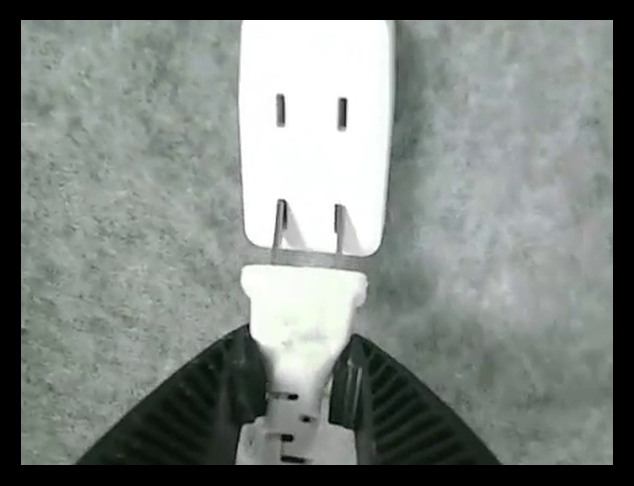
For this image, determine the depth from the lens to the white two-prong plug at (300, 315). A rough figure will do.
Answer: Around 12cm.
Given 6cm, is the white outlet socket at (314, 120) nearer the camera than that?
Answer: no
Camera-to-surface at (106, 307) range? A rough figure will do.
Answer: Looks like 18cm.
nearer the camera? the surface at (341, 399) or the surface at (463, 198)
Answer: The surface at (341, 399).
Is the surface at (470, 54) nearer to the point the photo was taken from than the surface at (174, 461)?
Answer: no
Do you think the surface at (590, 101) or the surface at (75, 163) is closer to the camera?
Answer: The surface at (590, 101) is nearer the lens.
